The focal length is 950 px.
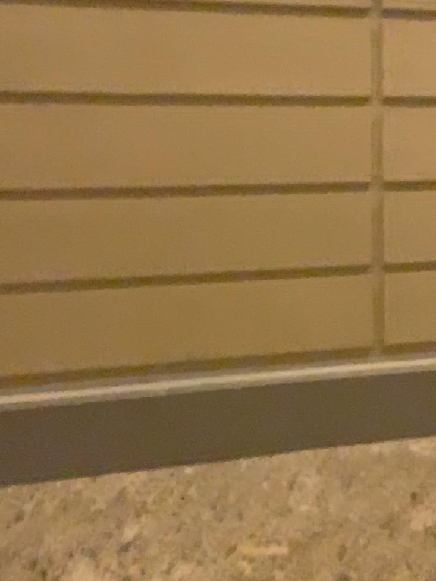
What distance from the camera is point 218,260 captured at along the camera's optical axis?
329 cm

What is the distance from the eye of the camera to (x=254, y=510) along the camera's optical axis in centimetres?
279

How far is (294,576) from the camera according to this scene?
89.7 inches

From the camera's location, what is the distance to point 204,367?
3311mm

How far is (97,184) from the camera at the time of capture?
315 centimetres

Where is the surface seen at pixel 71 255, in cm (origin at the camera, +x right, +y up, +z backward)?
(-48, 11, -316)

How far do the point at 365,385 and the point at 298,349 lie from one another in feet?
0.94

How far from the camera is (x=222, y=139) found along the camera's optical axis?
10.7 ft

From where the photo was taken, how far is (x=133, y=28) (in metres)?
3.14

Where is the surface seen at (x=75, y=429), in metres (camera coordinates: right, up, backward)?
(-0.46, -0.45, -3.14)

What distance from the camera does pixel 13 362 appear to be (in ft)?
10.3

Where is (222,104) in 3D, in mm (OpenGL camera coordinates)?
(18, 634, -3244)

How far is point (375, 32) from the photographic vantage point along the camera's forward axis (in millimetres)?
3370
